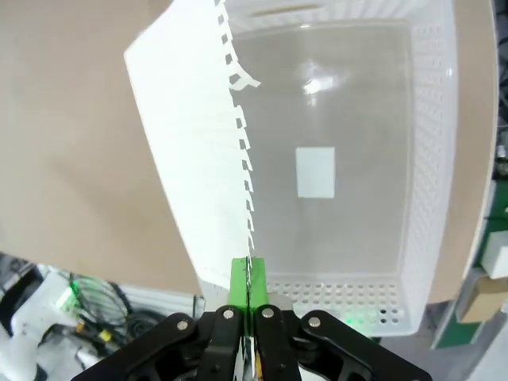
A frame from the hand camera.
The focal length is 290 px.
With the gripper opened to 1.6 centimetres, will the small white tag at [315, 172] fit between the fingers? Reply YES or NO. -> NO
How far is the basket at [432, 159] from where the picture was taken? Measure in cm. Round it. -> approximately 18 centimetres
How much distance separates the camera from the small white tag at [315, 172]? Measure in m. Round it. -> approximately 0.26 metres
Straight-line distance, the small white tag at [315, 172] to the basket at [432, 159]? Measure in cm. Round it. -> approximately 11 centimetres
